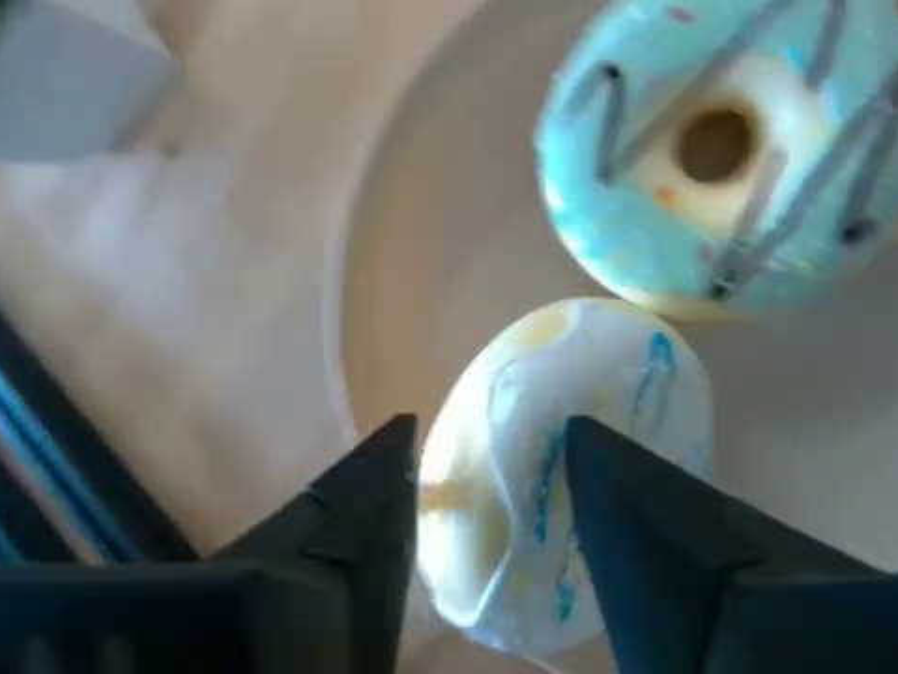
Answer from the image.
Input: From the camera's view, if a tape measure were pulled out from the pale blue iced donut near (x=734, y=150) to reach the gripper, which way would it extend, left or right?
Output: left
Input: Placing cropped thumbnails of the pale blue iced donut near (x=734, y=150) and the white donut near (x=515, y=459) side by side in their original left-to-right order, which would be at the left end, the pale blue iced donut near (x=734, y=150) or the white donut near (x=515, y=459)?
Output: the white donut
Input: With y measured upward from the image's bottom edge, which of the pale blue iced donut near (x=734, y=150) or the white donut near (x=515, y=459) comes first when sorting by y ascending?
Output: the white donut
